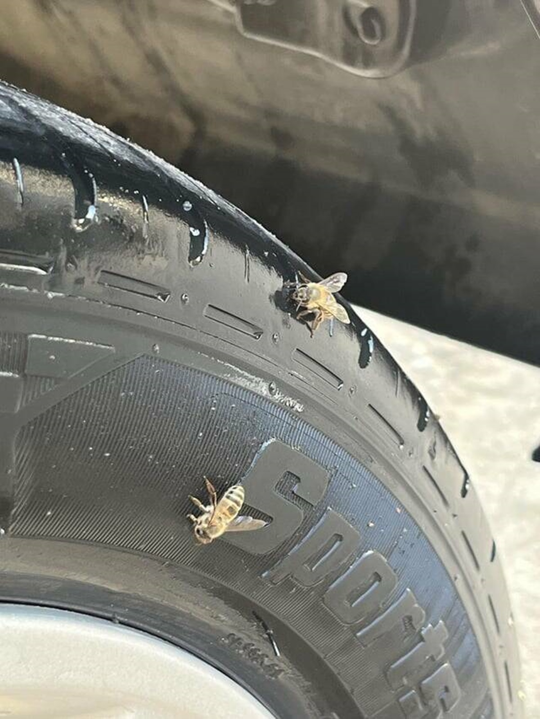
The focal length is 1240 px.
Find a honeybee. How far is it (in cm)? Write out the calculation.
Pixel: (222, 515)
Endpoints: (189, 518), (267, 522)
Span in the image = sqrt((267 - 189)**2 + (522 - 518)**2) = 78 px
Physical span ~ 1.5 cm
Depth = focal length * physical span / span in the image = 1240 * 1.5 / 78 = 23.8 cm
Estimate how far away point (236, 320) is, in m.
0.240
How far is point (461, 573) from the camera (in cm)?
29.8
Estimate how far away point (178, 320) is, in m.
0.228
